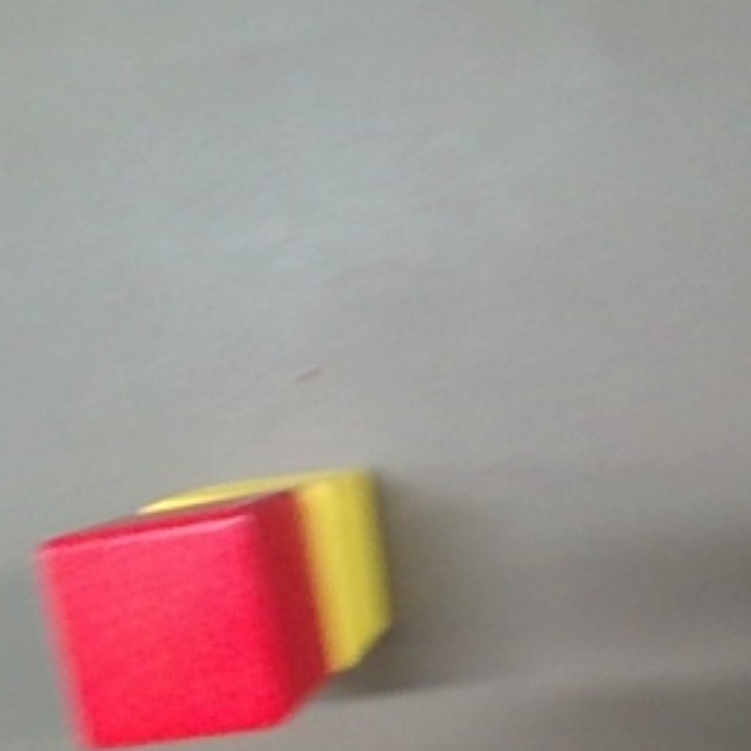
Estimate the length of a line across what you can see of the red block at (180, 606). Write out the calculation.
Physical span ≈ 4.7 cm
Edges: (165, 514), (203, 735)
Span in pixels = √((203 - 165)² + (735 - 514)²) = 224 px
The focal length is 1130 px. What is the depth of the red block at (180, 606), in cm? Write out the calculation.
Distance = focal length · physical span / span in pixels = 1130 · 4.7 / 224 = 23.7 cm
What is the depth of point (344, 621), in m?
0.297
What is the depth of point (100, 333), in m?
0.339
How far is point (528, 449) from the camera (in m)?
0.327
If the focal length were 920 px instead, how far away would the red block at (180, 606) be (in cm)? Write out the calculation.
Distance = focal length · physical span / span in pixels = 920 · 4.7 / 224 = 19.3 cm
